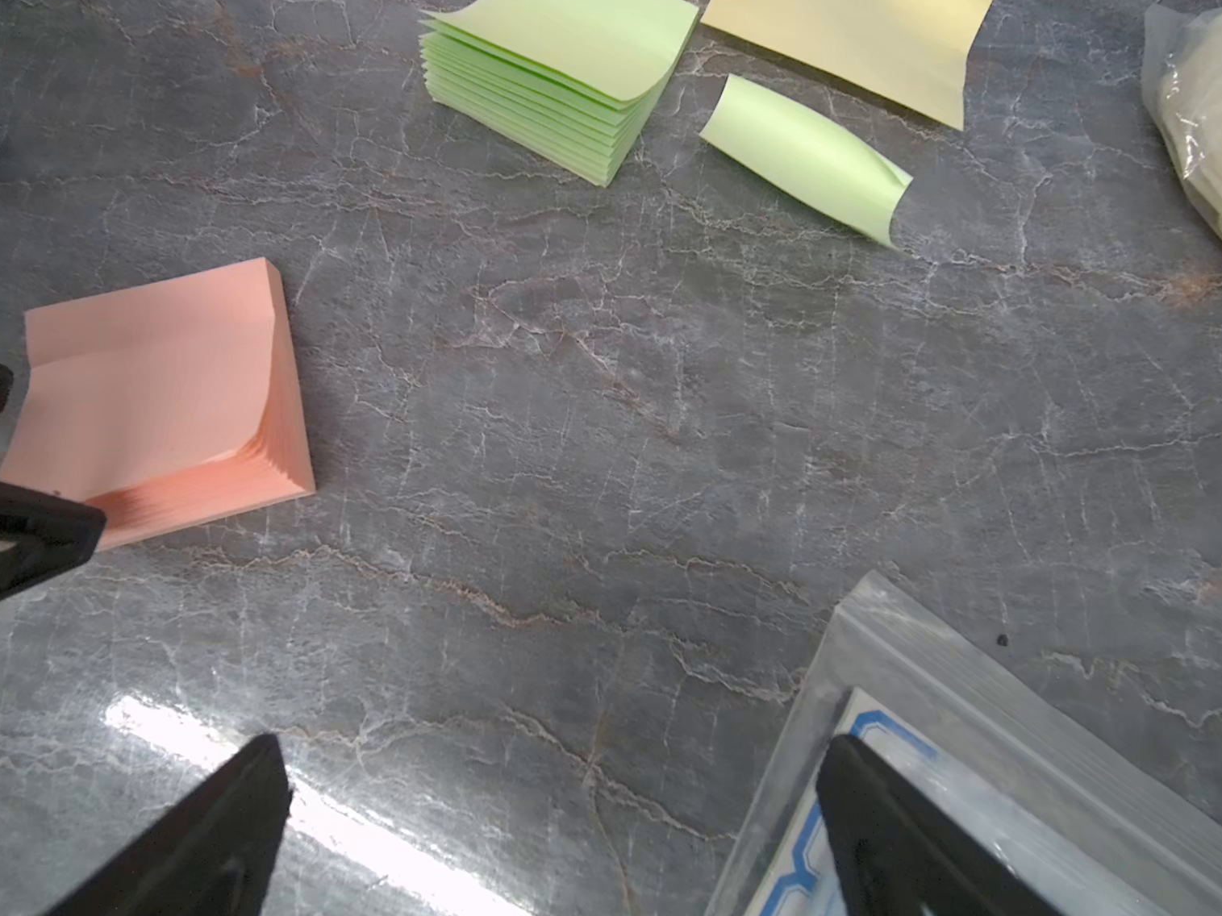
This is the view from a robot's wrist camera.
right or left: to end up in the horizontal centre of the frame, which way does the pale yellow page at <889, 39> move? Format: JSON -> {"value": "left"}
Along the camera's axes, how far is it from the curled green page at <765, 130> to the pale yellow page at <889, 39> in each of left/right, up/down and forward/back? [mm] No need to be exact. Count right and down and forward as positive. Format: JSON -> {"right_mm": 56, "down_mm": -43, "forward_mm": 14}
